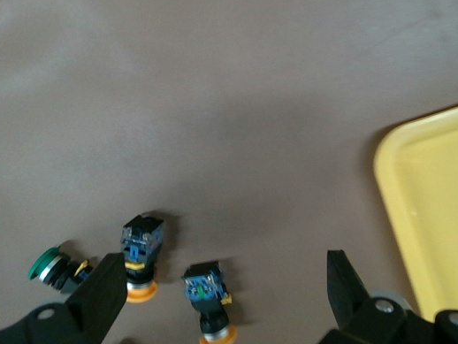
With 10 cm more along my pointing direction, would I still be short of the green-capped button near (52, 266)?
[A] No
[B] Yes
B
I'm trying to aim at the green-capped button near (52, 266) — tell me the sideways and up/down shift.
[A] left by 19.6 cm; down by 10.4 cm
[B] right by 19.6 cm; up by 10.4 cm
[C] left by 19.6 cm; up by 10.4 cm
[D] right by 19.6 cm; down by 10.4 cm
A
